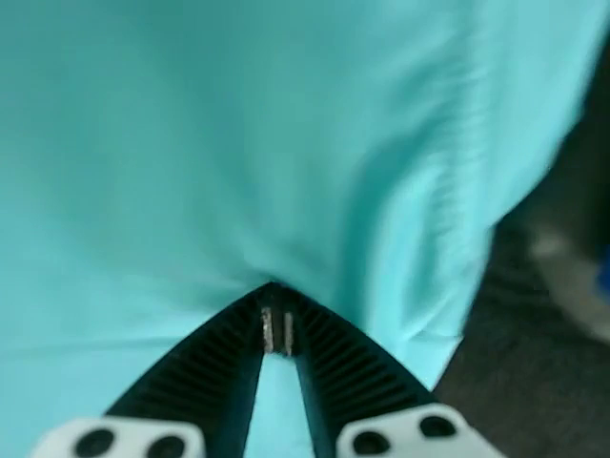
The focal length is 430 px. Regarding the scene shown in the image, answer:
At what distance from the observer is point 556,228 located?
0.432 feet

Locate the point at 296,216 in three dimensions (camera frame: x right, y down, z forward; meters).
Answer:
(-0.001, -0.002, 0.133)

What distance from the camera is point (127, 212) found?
13.2 centimetres

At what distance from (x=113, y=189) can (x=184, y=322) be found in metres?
0.05

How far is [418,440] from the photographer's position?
7.4cm

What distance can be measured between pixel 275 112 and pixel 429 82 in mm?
42

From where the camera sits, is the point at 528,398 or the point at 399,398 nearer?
the point at 399,398

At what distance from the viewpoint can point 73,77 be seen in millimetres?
116

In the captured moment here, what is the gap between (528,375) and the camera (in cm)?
15.1

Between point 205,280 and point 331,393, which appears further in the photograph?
point 205,280

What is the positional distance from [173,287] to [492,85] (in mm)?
111

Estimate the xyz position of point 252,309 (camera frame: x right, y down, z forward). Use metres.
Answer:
(-0.013, 0.023, 0.115)

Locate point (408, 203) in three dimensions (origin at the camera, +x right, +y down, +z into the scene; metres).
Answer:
(0.032, -0.006, 0.128)

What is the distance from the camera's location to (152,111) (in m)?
0.12

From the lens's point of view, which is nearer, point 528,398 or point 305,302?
point 305,302

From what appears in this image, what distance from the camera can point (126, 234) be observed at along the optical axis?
0.440 ft

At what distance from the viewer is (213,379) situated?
0.09m

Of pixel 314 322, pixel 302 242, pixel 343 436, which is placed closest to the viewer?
pixel 343 436

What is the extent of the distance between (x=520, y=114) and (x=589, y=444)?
131 millimetres

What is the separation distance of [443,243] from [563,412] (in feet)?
0.28

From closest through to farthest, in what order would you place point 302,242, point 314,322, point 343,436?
point 343,436, point 314,322, point 302,242

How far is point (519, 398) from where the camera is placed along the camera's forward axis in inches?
6.09

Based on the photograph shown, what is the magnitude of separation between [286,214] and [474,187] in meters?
0.06
